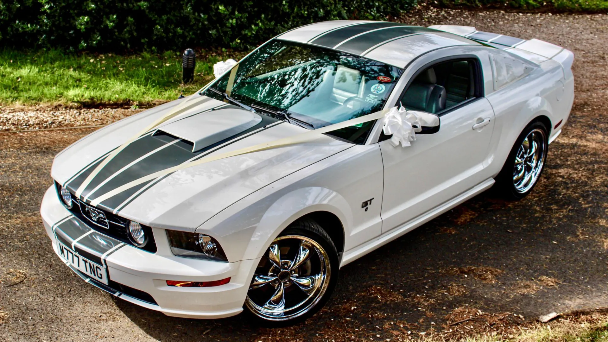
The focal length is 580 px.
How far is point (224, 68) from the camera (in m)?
4.859
